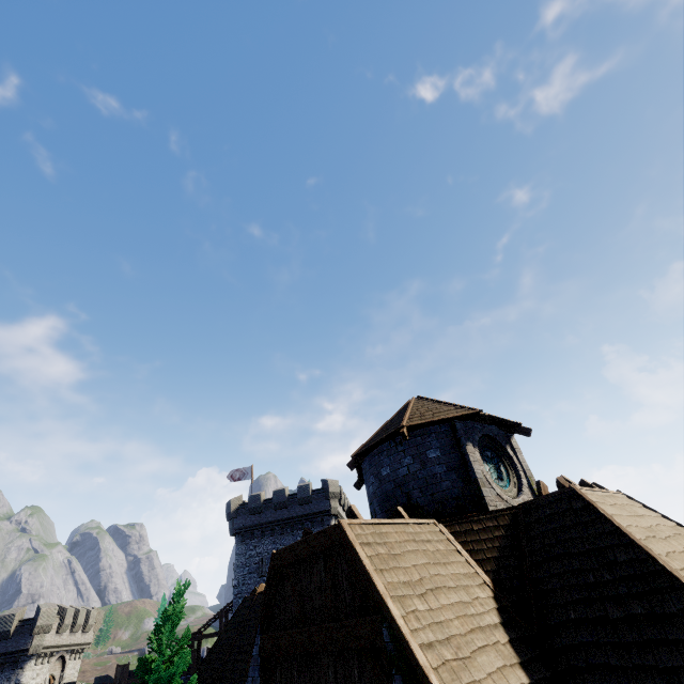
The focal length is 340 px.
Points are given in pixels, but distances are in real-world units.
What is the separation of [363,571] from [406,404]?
8.33 metres

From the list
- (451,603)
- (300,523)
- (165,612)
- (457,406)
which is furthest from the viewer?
(300,523)

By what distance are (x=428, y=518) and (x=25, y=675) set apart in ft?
138

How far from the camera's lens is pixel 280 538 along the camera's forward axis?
33.2 m

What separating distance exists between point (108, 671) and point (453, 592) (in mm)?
106416

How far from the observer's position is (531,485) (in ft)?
36.4

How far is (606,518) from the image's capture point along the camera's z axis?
6828 mm

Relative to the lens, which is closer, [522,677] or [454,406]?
[522,677]

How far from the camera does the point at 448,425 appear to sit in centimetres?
1069

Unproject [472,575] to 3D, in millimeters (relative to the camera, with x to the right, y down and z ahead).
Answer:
(2813, 5017, 7348)

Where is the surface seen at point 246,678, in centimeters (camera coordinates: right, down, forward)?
(-229, 803, 817)

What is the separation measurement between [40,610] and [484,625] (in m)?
43.1

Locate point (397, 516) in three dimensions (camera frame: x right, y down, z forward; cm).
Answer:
(140, 445, 872)

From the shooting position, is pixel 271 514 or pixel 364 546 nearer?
pixel 364 546

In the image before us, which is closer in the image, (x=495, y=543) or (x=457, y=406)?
(x=495, y=543)

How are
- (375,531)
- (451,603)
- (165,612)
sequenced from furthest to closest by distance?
1. (165,612)
2. (375,531)
3. (451,603)

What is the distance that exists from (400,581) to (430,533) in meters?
2.14

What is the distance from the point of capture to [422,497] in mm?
9758

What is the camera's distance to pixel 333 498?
34156mm

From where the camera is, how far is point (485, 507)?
9.08 metres

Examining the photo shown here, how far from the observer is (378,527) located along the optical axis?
24.6 feet

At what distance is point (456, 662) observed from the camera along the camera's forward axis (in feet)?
17.2

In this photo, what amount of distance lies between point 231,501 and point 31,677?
67.8 feet
